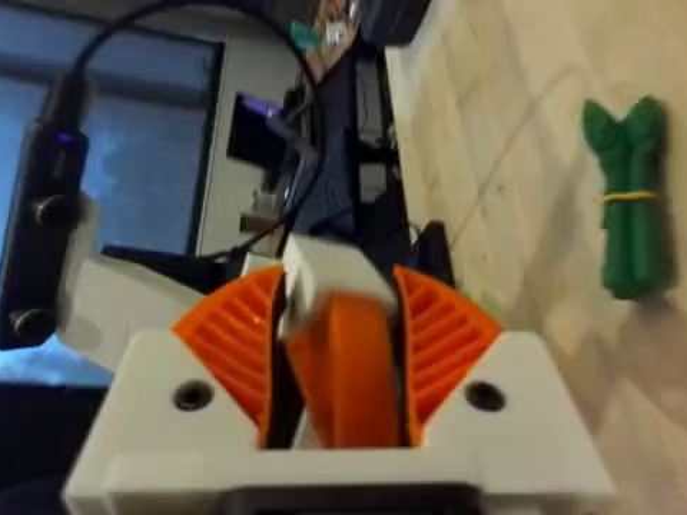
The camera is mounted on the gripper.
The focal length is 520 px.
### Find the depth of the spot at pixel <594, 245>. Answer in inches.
11.2

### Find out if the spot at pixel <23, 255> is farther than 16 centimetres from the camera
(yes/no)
Yes

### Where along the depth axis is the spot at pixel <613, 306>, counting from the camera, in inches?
10.6

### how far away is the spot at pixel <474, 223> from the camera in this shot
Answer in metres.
0.405

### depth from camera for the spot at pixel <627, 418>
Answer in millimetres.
254

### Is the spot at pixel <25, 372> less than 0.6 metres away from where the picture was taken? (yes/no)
No

